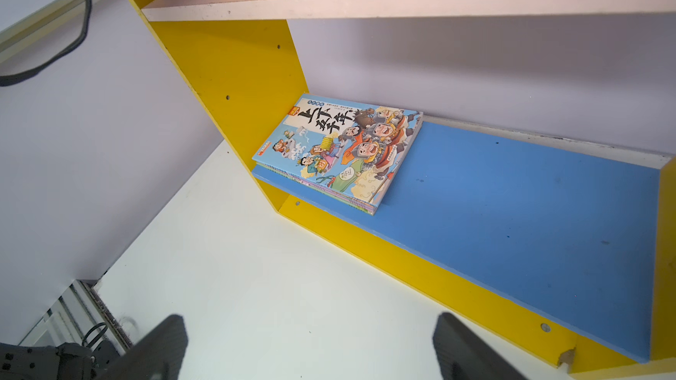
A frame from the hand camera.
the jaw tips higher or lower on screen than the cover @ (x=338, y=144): lower
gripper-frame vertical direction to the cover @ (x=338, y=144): down
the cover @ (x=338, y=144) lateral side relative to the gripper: right
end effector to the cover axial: 33 cm
